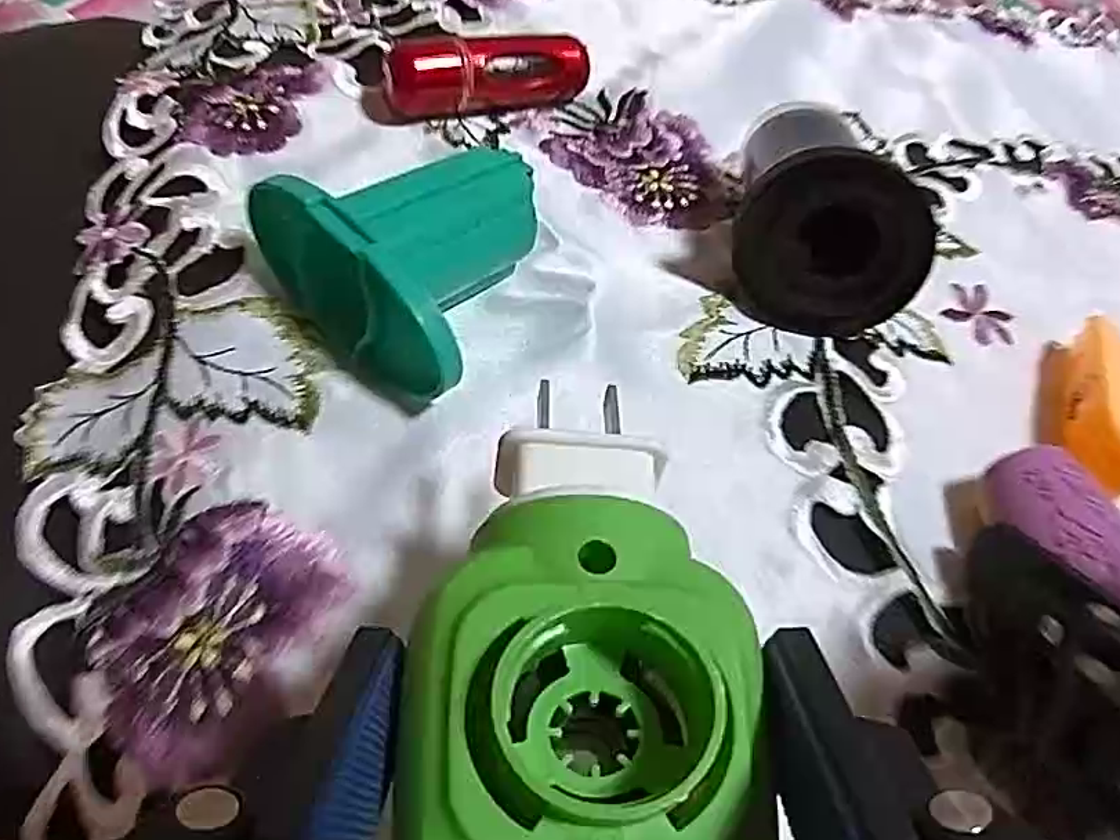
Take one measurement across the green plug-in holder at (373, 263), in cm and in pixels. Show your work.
Real span ≈ 5.8 cm
Edges: (287, 297), (512, 267)
Span in pixels = √((512 - 287)² + (297 - 267)²) = 227 px
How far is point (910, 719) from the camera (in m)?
0.166
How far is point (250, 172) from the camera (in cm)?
23.9
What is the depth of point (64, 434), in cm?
17.7
